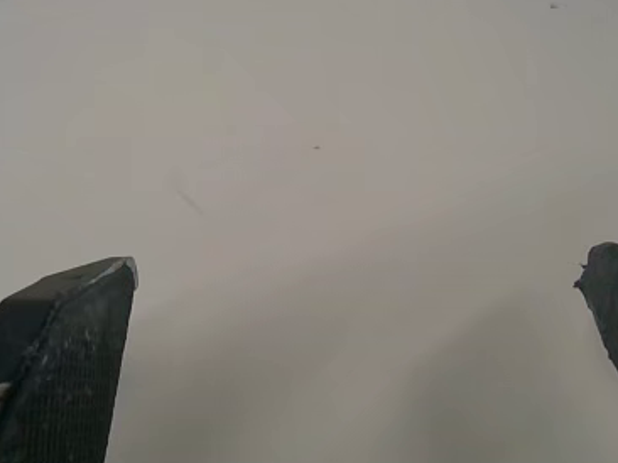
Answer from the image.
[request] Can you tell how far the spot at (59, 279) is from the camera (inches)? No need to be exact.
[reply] ~3 in
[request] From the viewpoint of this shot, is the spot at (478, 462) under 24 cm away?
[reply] Yes
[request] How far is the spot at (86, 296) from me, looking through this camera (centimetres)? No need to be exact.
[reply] ~8 cm
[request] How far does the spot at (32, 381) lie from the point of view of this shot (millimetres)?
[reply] ~66 mm
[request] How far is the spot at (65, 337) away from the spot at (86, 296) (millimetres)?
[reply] ~8 mm
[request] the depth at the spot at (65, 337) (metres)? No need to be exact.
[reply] ~0.07 m
